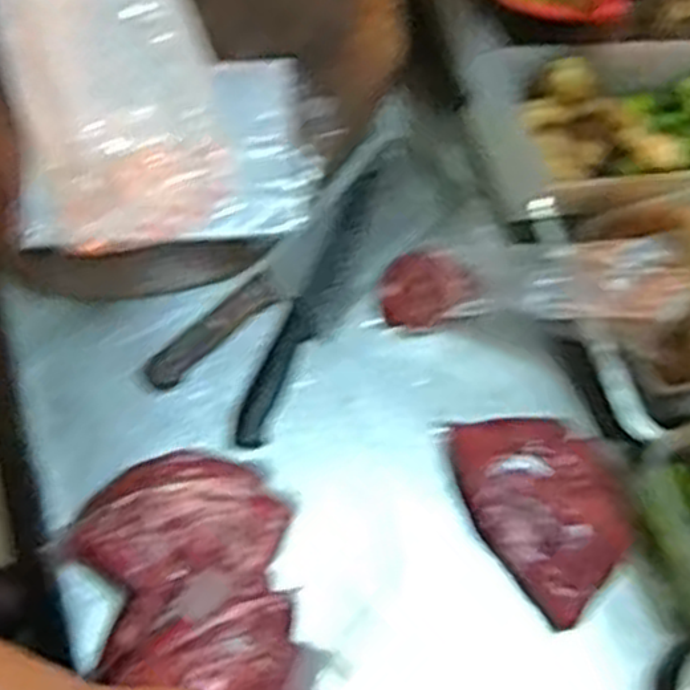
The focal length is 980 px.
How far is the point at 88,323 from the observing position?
78.3 cm

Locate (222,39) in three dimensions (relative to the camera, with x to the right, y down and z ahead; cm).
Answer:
(-9.9, -24.6, 77.4)

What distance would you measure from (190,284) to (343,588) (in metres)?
0.27

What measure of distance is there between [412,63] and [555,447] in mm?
352

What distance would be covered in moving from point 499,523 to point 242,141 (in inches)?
13.47

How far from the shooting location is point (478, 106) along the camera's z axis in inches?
32.36

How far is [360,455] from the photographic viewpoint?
794mm

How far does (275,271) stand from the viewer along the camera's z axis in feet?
2.67

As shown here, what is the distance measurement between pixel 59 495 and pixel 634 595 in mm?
437

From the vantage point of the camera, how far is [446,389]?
81.9cm

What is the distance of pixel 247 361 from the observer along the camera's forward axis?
0.79 metres

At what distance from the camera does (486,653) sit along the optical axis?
759 millimetres

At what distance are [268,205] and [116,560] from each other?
27.8cm

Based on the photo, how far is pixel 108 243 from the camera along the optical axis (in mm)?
697

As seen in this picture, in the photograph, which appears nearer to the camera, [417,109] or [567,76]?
[567,76]

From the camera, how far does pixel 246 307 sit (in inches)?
31.48

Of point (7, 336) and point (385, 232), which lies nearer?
point (7, 336)

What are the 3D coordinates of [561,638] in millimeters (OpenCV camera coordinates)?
(159, 218, 761)

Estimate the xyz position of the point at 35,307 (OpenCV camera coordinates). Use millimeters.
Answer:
(-253, -31, 775)

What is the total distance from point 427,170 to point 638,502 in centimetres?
32.7
